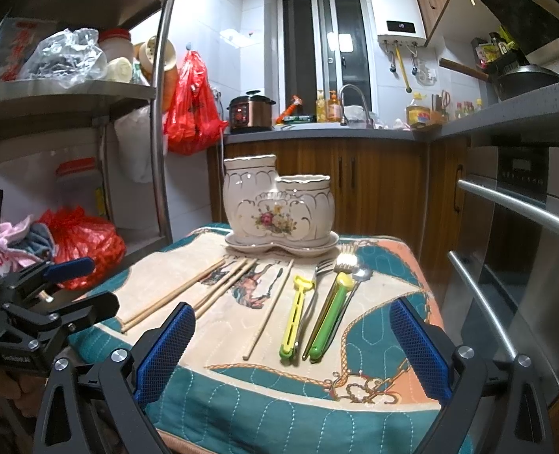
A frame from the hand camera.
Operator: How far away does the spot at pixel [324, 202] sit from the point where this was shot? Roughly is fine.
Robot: It's roughly 0.3 m from the lens.
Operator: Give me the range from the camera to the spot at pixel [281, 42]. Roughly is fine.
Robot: It's about 1.7 m away.
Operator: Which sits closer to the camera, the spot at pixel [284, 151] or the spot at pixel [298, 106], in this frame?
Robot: The spot at pixel [284, 151], it seems.
